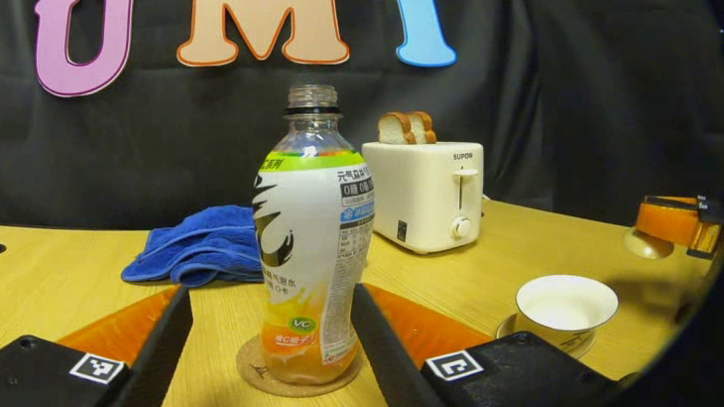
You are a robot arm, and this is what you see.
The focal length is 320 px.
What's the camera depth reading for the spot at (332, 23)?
58.6 cm.
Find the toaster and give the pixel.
(424, 191)
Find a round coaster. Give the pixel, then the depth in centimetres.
(256, 376), 17.7 cm
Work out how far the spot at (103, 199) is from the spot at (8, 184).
24.5 cm.
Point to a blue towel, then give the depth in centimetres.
(201, 248), 30.4 cm
